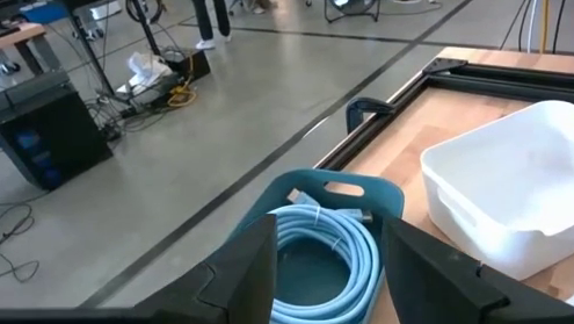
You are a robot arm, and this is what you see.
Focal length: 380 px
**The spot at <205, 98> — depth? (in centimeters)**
334.2 cm

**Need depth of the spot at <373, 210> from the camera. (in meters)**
0.400 m

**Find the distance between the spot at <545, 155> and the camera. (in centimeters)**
44.9 cm

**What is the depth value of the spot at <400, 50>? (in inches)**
128.3 in

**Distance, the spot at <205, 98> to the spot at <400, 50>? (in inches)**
69.3 in

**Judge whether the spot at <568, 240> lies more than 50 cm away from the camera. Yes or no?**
no

